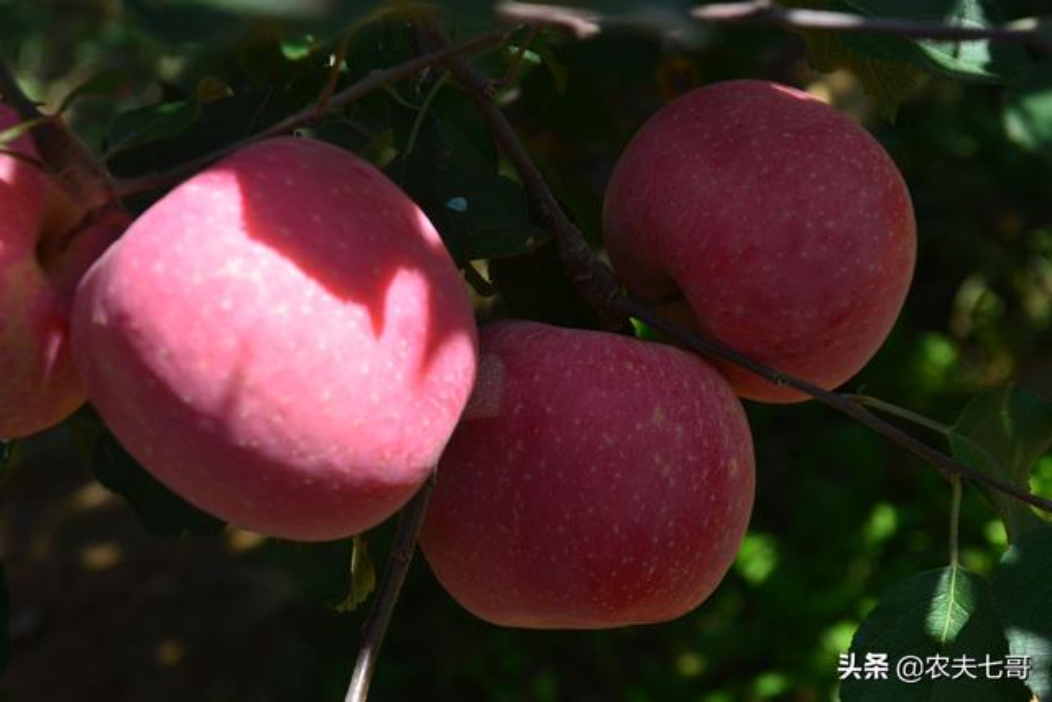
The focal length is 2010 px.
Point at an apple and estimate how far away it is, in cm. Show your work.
Location: (280, 341)
Endpoints: (138, 219), (431, 469)
Size in the image = sqrt((431 - 138)^2 + (469 - 219)^2) = 385 px
Physical size: about 7.8 cm
Depth = focal length * physical size / size in the image = 2010 * 7.8 / 385 = 40.7 cm
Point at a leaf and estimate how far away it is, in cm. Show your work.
Location: (466, 189)
Endpoints: (401, 110), (518, 254)
Size in the image = sqrt((518 - 401)^2 + (254 - 110)^2) = 186 px
Physical size: about 4.6 cm
Depth = focal length * physical size / size in the image = 2010 * 4.6 / 186 = 49.7 cm
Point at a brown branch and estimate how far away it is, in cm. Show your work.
Location: (311, 112)
Endpoints: (120, 194), (512, 30)
Size in the image = sqrt((512 - 120)^2 + (194 - 30)^2) = 425 px
Physical size: about 9.3 cm
Depth = focal length * physical size / size in the image = 2010 * 9.3 / 425 = 44.0 cm
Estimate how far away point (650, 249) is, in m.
0.506
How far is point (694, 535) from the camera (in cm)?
47.5
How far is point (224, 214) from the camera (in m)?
0.403
